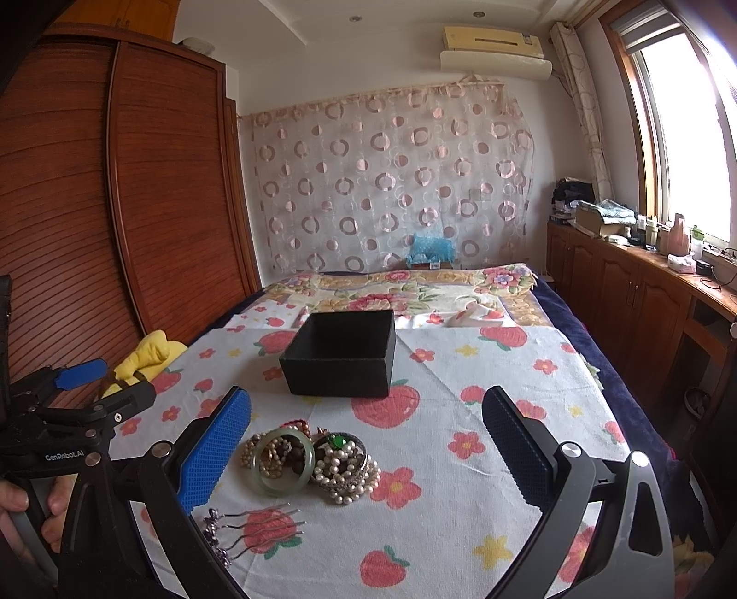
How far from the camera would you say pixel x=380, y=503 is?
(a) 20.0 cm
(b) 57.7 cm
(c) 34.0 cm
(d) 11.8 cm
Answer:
a
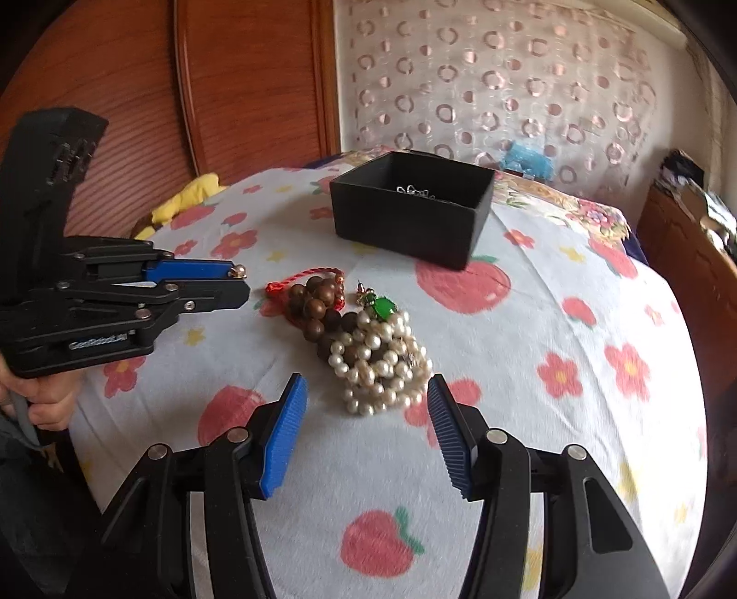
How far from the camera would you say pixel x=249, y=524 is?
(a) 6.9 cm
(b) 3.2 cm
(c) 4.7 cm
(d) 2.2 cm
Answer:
c
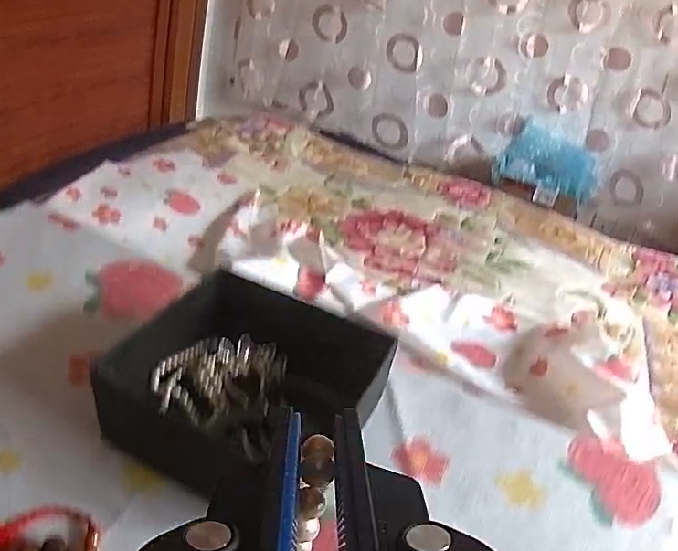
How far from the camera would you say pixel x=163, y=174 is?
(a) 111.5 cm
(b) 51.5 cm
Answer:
a
